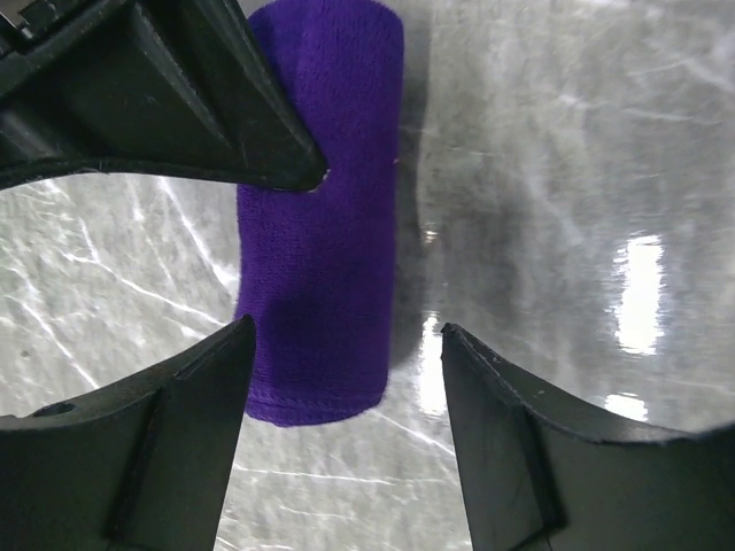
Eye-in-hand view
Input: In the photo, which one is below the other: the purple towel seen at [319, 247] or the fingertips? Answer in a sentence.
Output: The fingertips appear below the purple towel seen at [319, 247] in the photo.
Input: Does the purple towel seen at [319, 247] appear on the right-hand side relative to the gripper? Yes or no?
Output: no
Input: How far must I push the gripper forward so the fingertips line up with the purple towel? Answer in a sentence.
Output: The purple towel lies ahead of the gripper tips, along the gripper axis, by 0.027 m.
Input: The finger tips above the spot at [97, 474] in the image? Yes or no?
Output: Yes.
